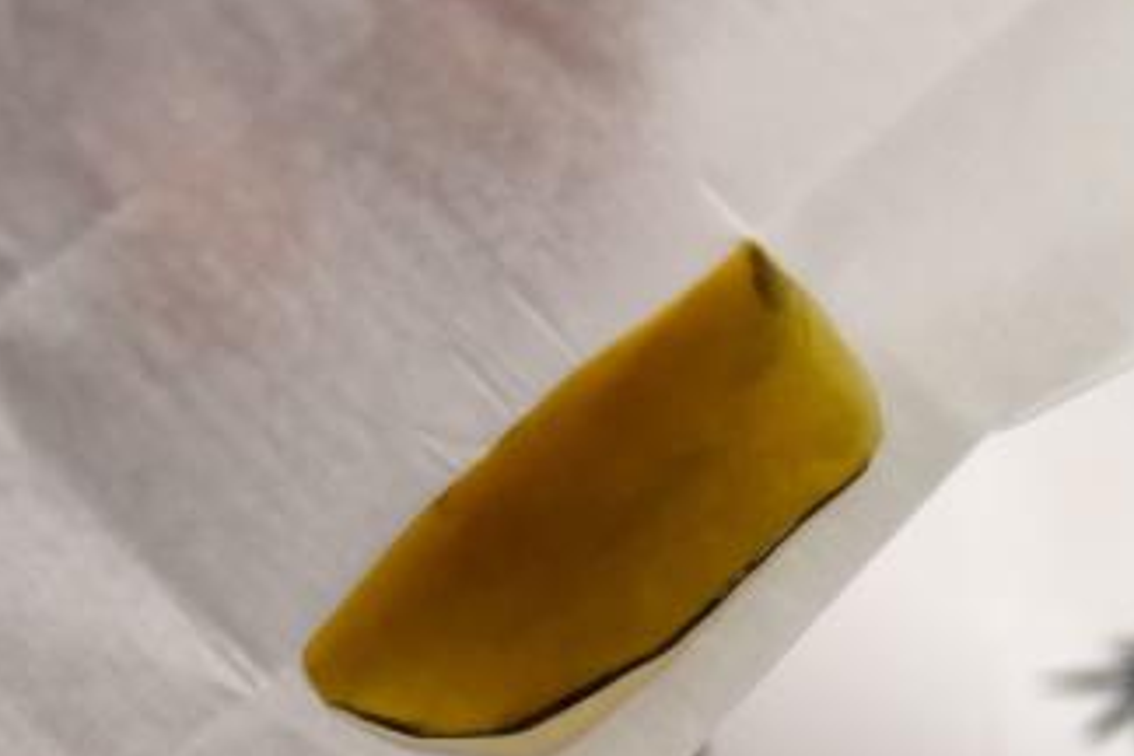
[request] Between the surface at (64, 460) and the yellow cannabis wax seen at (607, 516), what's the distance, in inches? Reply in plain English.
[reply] The surface at (64, 460) and the yellow cannabis wax seen at (607, 516) sit about 1.2 inches from each other.
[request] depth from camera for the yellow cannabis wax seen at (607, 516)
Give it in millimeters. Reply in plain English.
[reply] From the lens, the yellow cannabis wax seen at (607, 516) is about 184 millimeters away.
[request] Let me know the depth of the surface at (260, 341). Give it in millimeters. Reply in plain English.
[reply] The depth of the surface at (260, 341) is 188 millimeters.
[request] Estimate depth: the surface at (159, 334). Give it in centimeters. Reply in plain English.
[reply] The estimated depth of the surface at (159, 334) from the camera is 18.9 centimeters.
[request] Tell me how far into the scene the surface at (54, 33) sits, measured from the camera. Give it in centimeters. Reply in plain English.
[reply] Relative to the camera, the surface at (54, 33) sits at a depth of 19.1 centimeters.
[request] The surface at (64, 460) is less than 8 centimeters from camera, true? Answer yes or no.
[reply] No.
